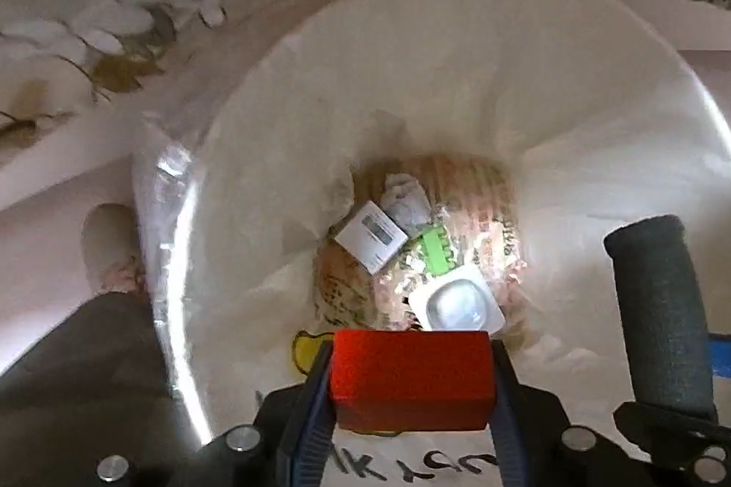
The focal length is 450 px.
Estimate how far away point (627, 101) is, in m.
0.189
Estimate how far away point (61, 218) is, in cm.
36.1
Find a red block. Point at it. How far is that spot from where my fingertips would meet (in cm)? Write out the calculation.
Where the fingertips would meet: at (414, 361), depth ~ 13.1 cm
Red block: at (417, 380), depth ~ 10.2 cm
Ahead = object depth - fingertip depth = 10.2 - 13.1 = -2.9 cm
Right of the fingertips ~ 0.1 cm
Down from the fingertips ~ -0.3 cm
Straight-line distance = sqrt(ahead**2 + right**2 + down**2) = sqrt((-2.9)**2 + 0.1**2 + (-0.3)**2) = 2.9 cm
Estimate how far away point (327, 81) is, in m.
0.165
